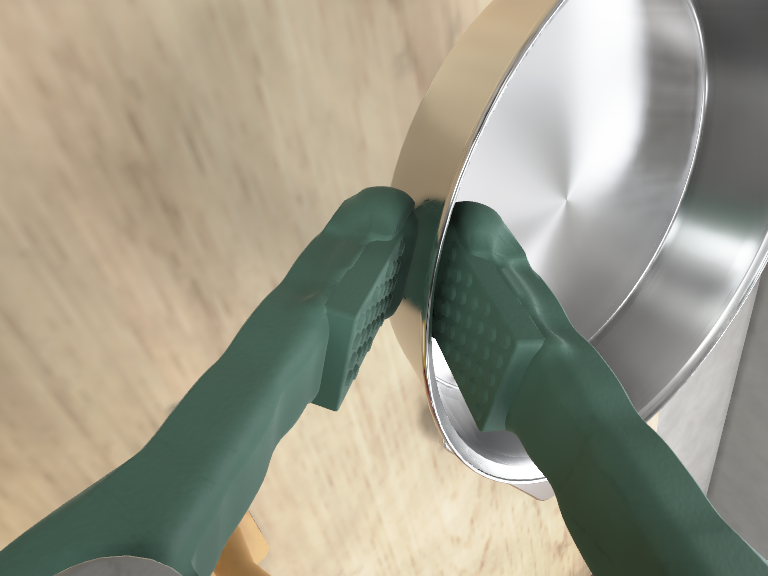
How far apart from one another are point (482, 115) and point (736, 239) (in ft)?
0.471

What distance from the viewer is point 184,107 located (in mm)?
189

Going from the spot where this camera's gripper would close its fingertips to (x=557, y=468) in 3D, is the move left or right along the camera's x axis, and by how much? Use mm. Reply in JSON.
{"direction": "right", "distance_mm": 20}

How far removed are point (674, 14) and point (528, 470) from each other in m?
0.132

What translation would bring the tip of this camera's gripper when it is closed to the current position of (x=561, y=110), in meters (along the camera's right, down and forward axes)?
(0.039, -0.038, 0.026)

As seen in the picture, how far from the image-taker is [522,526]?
0.467m

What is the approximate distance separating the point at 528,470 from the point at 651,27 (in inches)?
4.94

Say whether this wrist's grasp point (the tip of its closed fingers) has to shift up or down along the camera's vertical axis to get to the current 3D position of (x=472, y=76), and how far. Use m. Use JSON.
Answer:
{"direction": "up", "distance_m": 0.032}

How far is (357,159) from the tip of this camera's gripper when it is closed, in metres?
0.108

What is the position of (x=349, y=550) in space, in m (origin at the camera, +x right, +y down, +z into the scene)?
(-0.019, 0.146, 0.347)

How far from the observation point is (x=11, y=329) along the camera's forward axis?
0.188m

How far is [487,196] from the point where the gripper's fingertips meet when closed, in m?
0.034

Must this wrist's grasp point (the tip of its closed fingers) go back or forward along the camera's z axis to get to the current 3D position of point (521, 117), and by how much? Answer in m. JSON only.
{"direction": "forward", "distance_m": 0.018}

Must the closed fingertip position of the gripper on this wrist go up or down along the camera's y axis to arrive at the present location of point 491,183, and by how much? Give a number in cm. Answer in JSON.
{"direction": "up", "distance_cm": 1.8}

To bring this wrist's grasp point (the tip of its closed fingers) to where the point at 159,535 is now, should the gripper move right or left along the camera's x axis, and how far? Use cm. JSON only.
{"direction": "left", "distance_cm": 3.0}

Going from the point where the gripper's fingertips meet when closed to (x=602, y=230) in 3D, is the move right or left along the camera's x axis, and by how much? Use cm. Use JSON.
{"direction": "right", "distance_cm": 6.2}

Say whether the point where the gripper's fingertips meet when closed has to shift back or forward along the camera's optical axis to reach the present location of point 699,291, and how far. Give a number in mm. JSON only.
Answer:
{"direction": "forward", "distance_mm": 78}

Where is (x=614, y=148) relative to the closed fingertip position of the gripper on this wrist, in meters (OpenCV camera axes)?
(0.060, -0.033, 0.046)

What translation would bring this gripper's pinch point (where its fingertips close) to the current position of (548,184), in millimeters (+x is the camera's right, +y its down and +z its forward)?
(38, -20, 35)

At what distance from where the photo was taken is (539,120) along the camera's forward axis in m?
0.158
